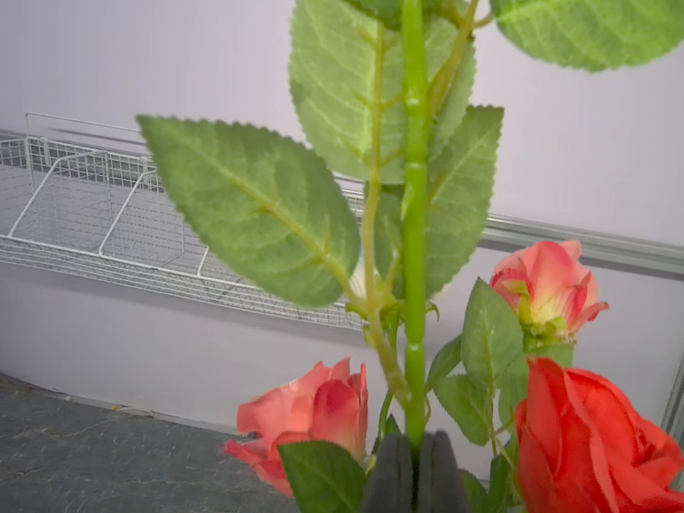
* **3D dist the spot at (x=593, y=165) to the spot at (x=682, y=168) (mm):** 112
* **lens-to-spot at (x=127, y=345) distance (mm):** 723
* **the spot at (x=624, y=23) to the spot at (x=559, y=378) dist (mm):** 110
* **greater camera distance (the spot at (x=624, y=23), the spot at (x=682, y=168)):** spot at (x=682, y=168)
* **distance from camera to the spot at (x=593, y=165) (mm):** 474
